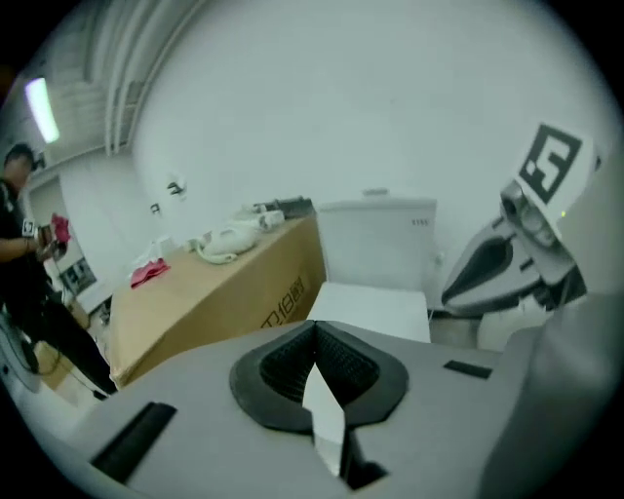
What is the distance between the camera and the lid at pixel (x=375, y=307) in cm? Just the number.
43.7
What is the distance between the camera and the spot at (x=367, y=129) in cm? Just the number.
45.3
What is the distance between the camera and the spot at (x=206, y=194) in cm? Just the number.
95.8
